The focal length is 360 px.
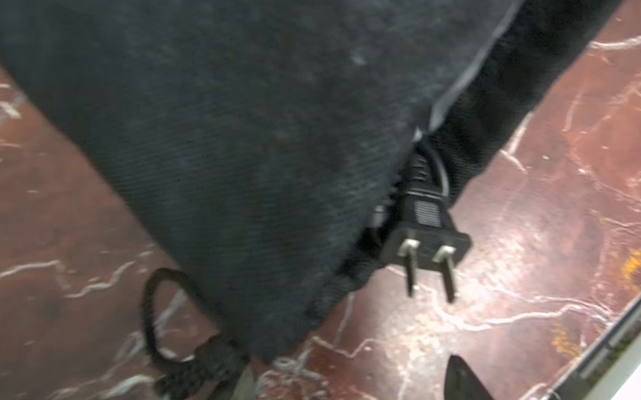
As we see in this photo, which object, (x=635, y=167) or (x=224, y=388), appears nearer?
(x=224, y=388)

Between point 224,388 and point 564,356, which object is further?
point 564,356

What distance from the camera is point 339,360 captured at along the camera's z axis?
148 millimetres

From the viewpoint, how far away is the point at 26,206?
0.499ft

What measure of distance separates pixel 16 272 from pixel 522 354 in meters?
0.200

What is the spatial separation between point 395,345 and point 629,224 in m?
0.117

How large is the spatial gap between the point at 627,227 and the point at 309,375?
150 mm

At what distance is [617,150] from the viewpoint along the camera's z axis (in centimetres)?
15.8

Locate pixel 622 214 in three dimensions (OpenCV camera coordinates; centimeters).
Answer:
(13.7, 0.6, 15.5)

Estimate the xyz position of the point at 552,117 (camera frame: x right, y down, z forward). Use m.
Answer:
(0.108, -0.036, 0.159)

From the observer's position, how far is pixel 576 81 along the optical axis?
0.527 feet

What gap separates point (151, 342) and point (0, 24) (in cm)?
12.0

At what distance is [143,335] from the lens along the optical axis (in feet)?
0.486

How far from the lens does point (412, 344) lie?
149 mm

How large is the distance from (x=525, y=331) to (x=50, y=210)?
196 mm

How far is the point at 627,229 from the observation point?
15.5 cm

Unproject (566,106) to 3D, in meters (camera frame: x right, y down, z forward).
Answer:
(0.116, -0.041, 0.159)

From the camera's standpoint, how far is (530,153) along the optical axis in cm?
15.7

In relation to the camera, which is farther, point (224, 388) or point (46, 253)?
point (46, 253)

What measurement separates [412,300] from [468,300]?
2.4cm

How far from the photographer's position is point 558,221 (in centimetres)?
15.4
